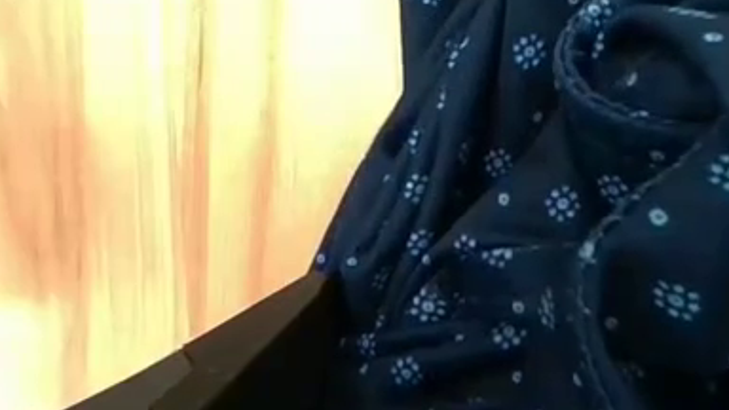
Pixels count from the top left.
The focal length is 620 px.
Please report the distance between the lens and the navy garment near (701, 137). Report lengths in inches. Its depth is about 2.6 inches.
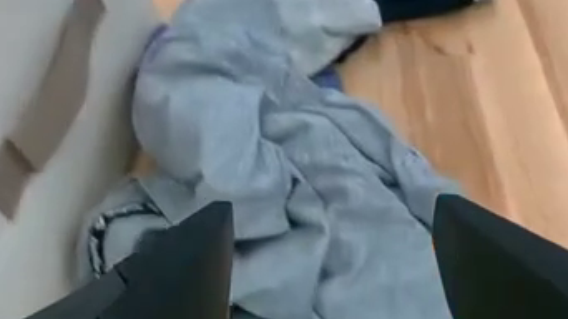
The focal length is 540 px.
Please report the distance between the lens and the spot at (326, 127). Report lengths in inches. Its depth is about 12.2 inches.
